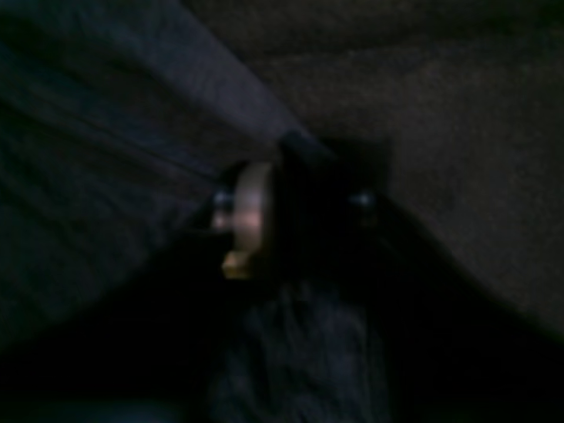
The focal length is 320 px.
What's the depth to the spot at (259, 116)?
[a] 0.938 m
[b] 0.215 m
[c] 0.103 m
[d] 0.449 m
c
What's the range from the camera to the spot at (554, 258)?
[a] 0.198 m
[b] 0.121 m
b
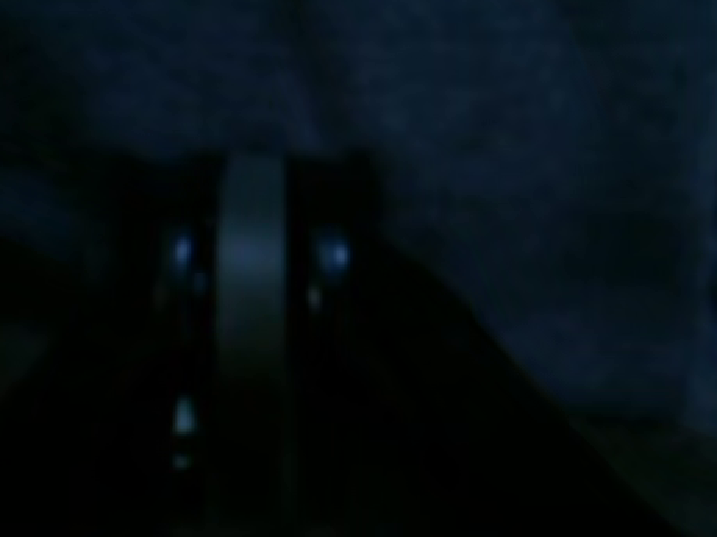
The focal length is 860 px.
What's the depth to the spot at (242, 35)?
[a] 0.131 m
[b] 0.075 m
a
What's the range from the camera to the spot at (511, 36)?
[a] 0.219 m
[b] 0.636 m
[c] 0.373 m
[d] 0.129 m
d
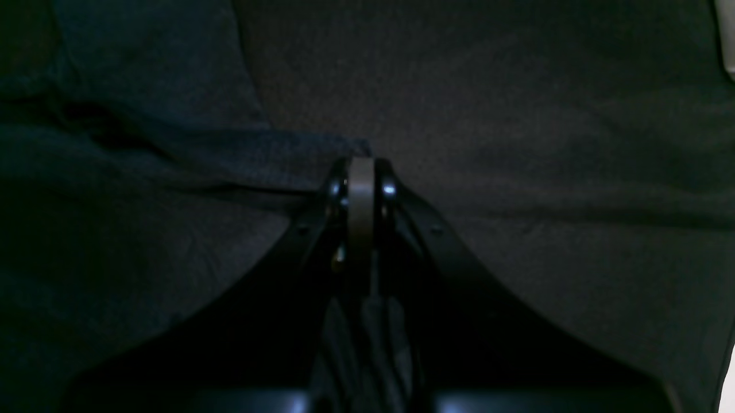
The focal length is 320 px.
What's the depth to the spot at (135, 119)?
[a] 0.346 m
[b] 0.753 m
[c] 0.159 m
c
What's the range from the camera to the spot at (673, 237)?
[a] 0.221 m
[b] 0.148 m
a
